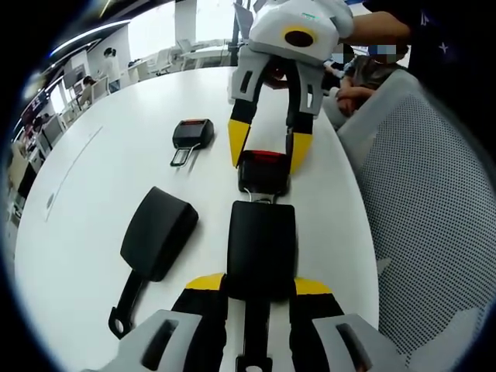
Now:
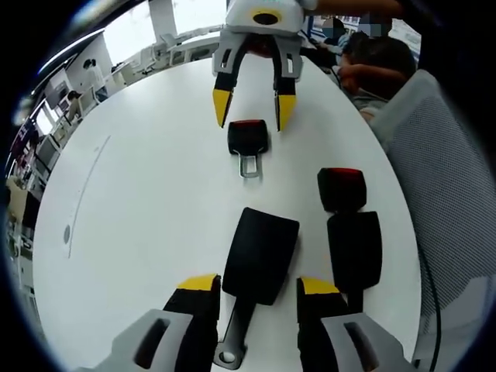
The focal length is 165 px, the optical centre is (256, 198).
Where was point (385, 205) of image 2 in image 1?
[330, 212]
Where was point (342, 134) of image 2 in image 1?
hidden
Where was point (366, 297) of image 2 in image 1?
[279, 318]
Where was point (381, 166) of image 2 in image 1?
[336, 170]
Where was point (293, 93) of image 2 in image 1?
moved
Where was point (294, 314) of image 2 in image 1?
hidden
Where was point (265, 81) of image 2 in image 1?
hidden
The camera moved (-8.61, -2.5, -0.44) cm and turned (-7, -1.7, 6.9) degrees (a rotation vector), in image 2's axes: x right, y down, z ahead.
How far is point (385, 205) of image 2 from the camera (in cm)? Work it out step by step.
Same point in image 1: (330, 212)
Lens distortion: too large to triangulate
Estimated depth ≈ 17.0 cm
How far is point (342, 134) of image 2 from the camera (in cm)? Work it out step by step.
Same point in image 1: hidden, so can't triangulate
Estimated depth ≈ 22.2 cm
